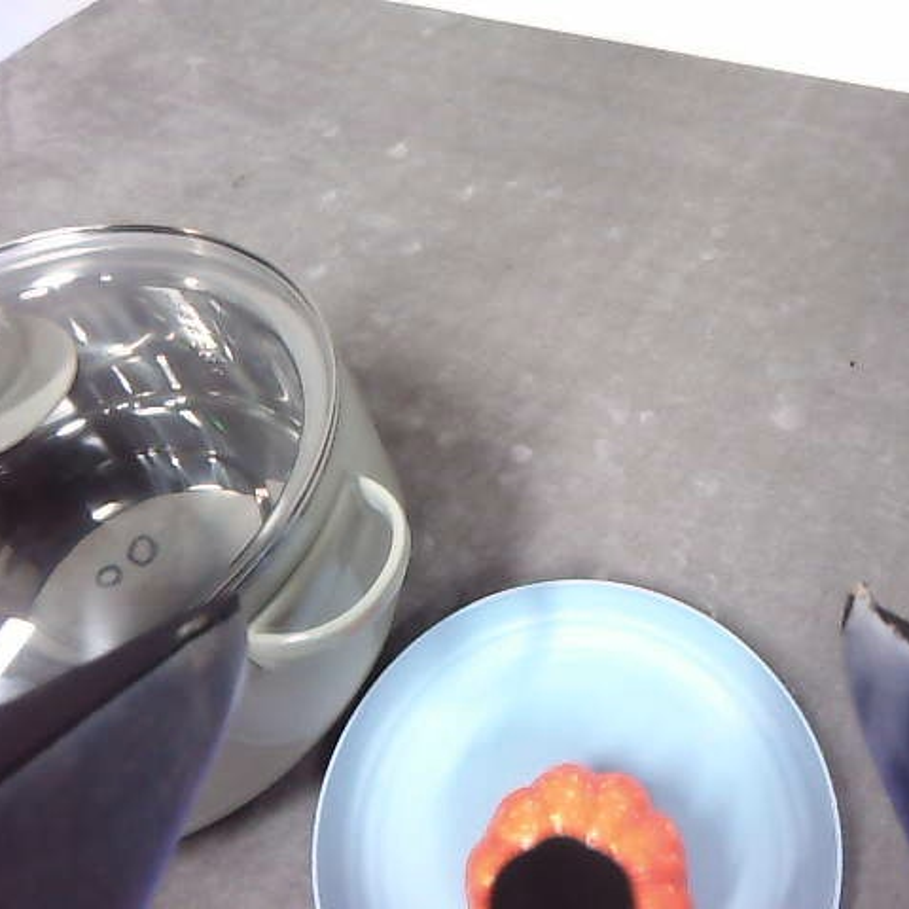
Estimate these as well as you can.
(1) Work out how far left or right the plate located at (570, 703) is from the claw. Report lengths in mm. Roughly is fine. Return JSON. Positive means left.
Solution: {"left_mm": -11}
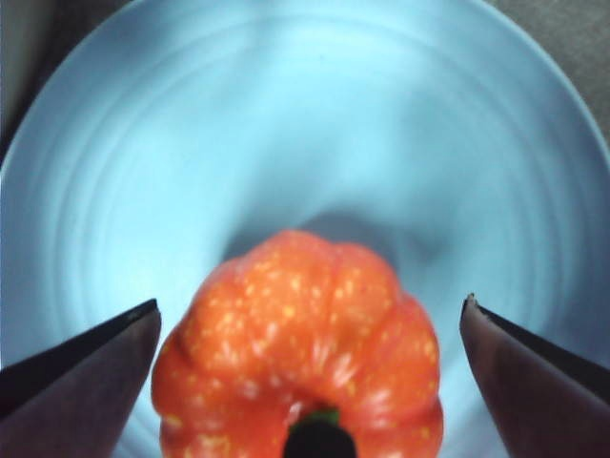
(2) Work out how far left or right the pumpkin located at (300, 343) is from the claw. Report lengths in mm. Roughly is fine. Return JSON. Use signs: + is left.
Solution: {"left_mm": 3}
